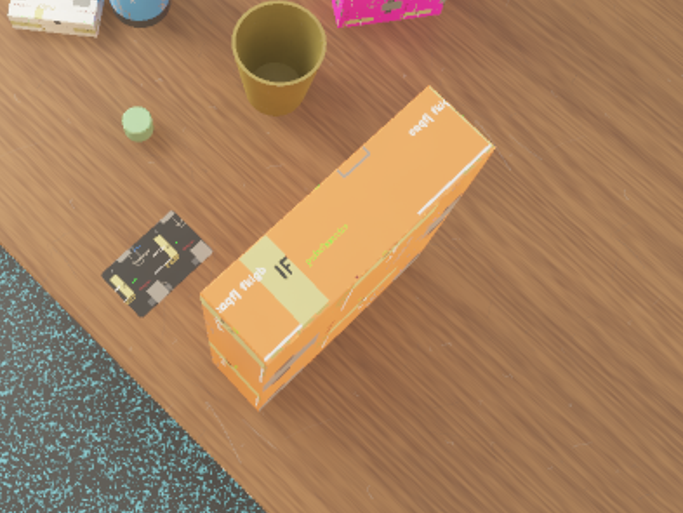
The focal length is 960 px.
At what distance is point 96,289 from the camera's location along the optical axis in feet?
2.723

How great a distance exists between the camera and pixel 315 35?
0.821 meters

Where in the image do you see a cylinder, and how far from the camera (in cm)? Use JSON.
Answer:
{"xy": [138, 124], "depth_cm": 84.7}

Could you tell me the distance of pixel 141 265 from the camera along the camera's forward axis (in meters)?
0.838

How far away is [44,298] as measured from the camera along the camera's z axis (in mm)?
1582

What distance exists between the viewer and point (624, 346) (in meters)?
0.866

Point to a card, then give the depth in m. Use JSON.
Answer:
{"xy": [157, 263], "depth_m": 0.840}
